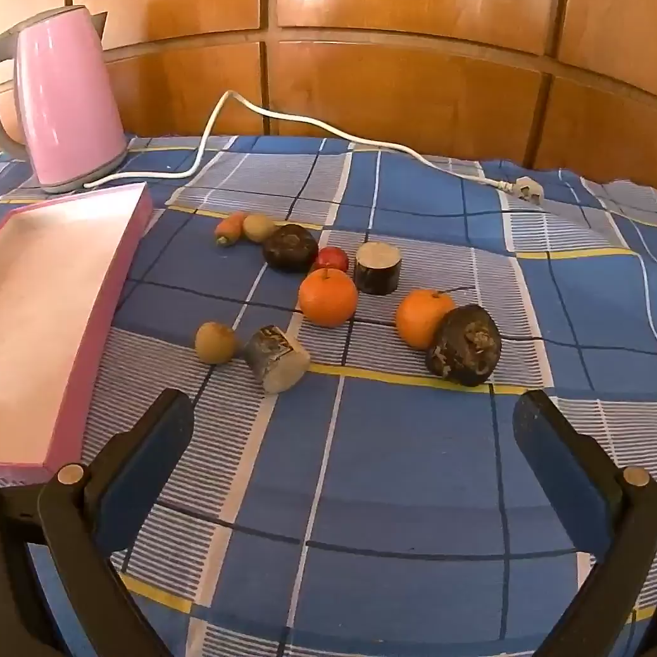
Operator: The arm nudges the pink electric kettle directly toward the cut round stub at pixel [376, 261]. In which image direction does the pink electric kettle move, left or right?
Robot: right
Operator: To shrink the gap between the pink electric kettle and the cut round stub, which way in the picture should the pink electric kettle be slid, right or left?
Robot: right
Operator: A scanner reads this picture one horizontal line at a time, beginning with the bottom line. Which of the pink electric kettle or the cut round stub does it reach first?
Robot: the cut round stub
